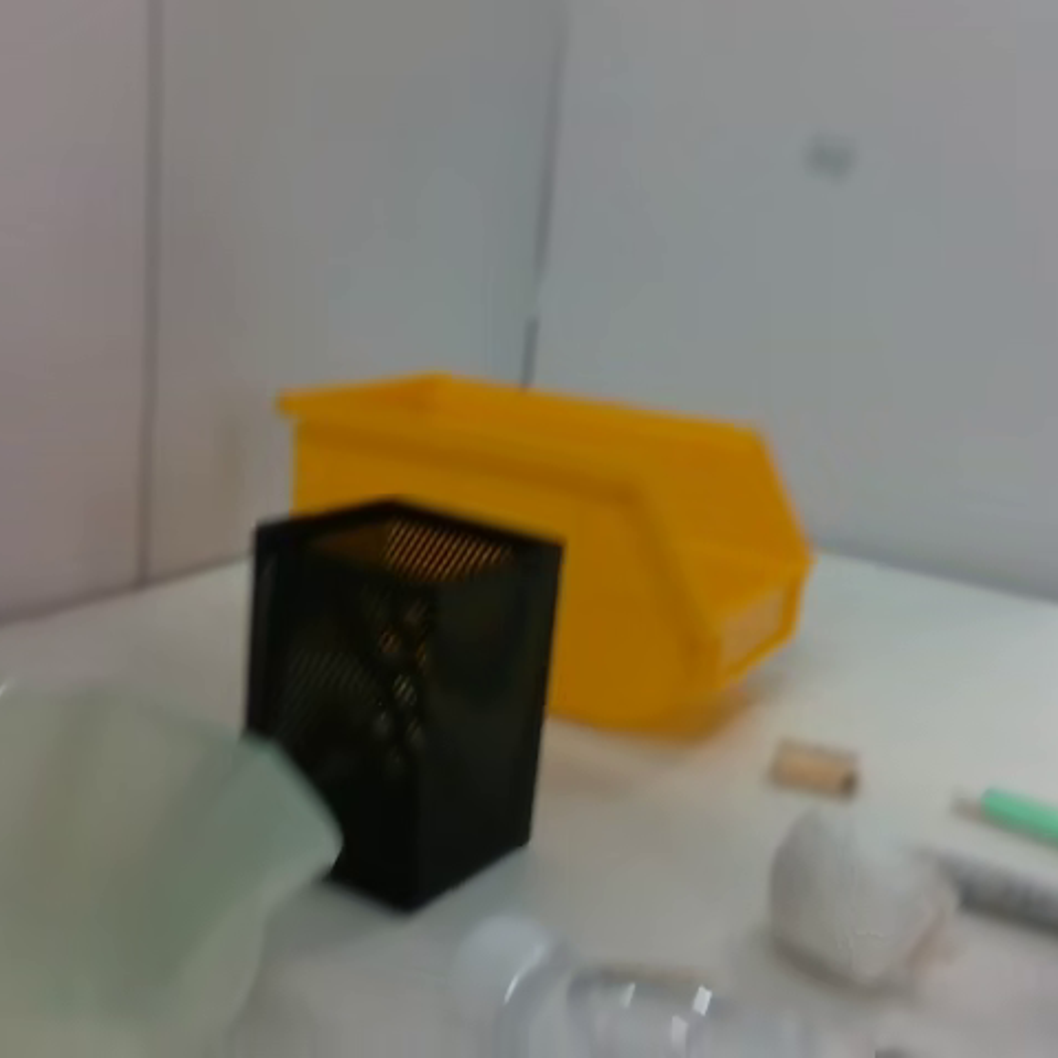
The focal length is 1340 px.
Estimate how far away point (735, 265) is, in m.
0.942
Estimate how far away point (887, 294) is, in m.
0.895
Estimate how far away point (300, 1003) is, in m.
0.358
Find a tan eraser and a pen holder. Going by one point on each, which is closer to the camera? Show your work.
Tan eraser: at (801, 765), depth ≈ 52.6 cm
Pen holder: at (400, 618), depth ≈ 38.7 cm
Compare the depths: 38.7 < 52.6
Closer: pen holder
